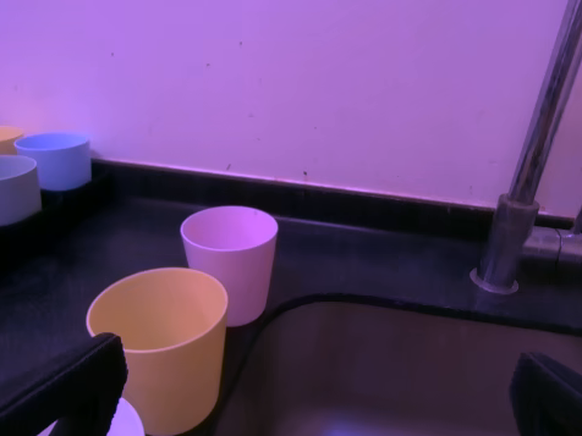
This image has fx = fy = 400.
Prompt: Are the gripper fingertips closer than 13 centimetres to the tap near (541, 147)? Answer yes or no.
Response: No

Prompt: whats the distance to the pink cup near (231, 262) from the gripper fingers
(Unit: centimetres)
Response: 20.7

